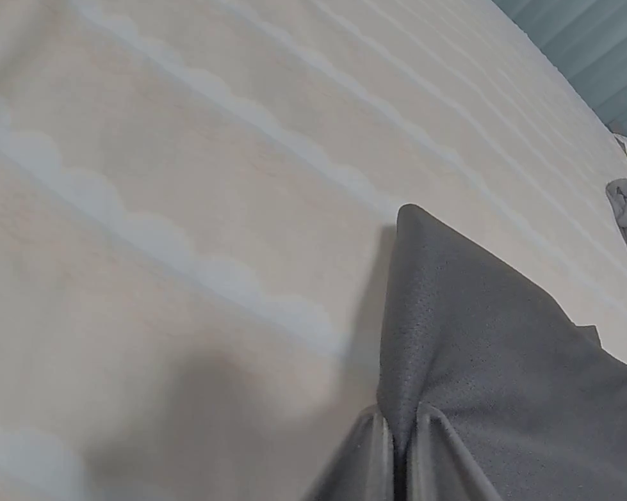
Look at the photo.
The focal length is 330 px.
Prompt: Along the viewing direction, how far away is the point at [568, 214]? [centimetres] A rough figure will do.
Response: 29 centimetres

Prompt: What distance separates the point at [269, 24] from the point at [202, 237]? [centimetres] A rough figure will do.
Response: 15 centimetres

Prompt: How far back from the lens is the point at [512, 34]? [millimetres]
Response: 663 millimetres

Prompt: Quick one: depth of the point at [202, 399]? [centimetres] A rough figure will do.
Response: 10 centimetres

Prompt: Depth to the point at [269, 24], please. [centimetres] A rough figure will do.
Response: 19 centimetres

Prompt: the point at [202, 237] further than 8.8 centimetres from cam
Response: yes

